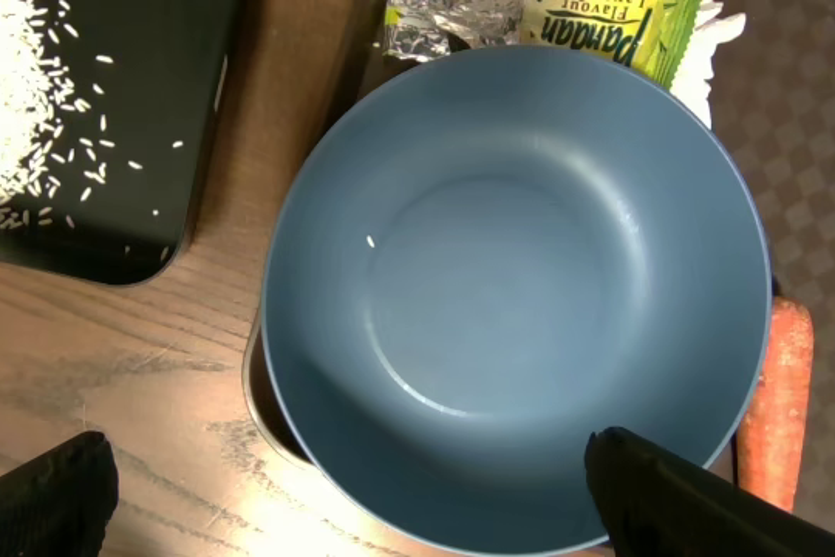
Prompt: The carrot lands on which side, right or left, if the image is flipped top-to-bottom?
Response: Right.

Prompt: If a marble started at the carrot and rolled straight toward the right edge of the photo, would it cross the photo's centre line?
Response: No.

